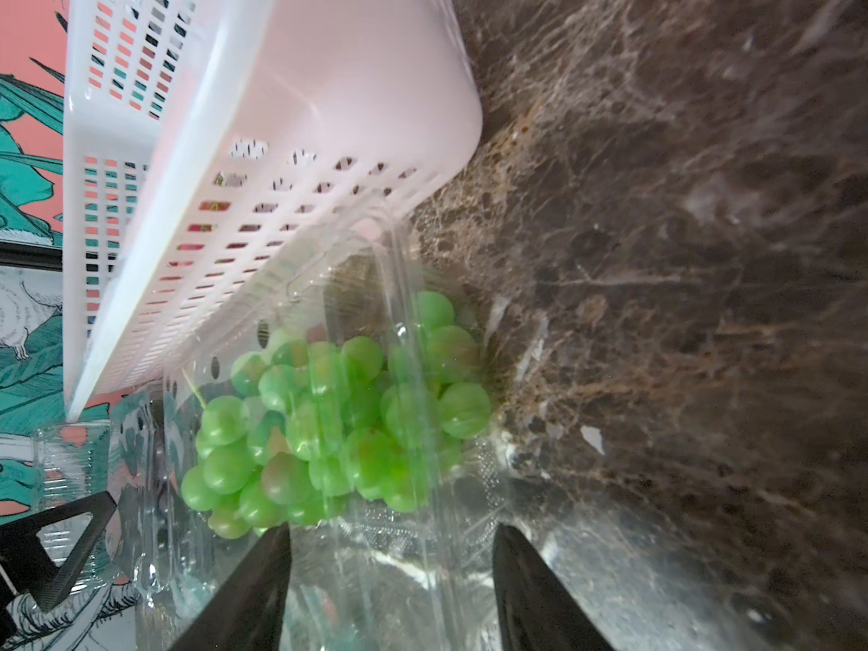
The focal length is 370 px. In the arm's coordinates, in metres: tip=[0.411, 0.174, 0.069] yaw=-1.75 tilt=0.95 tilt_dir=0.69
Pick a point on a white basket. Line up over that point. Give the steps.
White basket: pixel (318, 104)
Spot straight below the gripper: (499, 495)
Gap right in the image ≈ 0.007 m (as if seen from straight overhead; perspective puts the point's pixel left of the landing spot)
Gap up in the image ≈ 0.094 m
Image right, in the arm's axes = (cos(yaw), sin(yaw)) = (cos(-1.75), sin(-1.75)) = (-0.178, -0.984)
Image up, in the arm's axes = (-sin(yaw), cos(yaw)) = (0.984, -0.178)
Move = gap right * image right + gap up * image up = 0.007 * (-0.178, -0.984) + 0.094 * (0.984, -0.178) = (0.091, -0.024) m
New position = tip + move = (0.411, 0.174) + (0.091, -0.024) = (0.502, 0.150) m
Distance to move = sqrt(0.091^2 + (-0.024)^2) = 0.094 m
Lined up before the move (within 0.02 m)? 0.094 >= 0.02, so no
